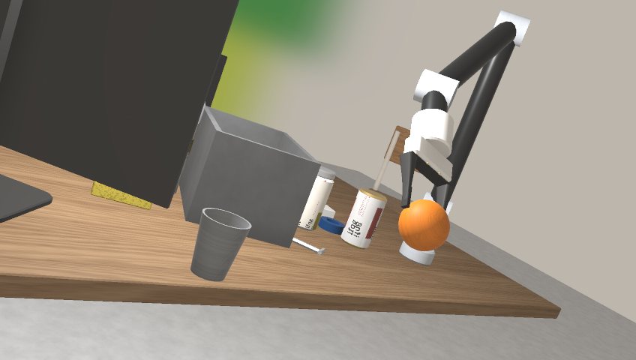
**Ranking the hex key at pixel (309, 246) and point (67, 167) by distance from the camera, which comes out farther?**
the hex key at pixel (309, 246)

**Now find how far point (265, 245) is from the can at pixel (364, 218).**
28.2 centimeters

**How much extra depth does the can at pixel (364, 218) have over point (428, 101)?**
23.5 centimeters

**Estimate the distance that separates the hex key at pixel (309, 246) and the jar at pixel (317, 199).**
14.2 centimeters

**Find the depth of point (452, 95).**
104.3 centimeters

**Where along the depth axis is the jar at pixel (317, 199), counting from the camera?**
125.9 centimeters

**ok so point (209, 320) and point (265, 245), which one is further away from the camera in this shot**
point (209, 320)

